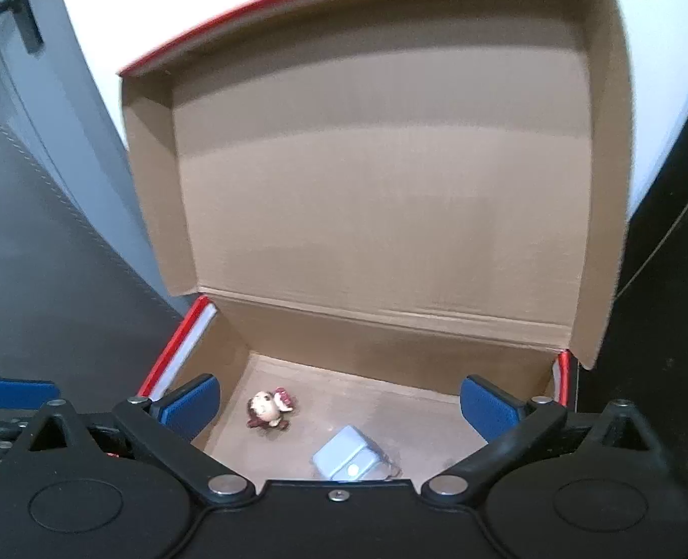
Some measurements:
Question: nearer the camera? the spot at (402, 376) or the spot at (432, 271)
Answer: spot at (432, 271)

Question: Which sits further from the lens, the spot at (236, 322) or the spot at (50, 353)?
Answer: spot at (236, 322)

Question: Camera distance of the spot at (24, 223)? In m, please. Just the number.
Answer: 0.232

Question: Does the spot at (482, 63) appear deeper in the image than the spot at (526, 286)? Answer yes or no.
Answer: No

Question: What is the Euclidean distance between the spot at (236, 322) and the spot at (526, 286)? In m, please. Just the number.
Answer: 0.270

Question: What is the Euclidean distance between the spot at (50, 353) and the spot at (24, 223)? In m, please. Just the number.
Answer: 0.116

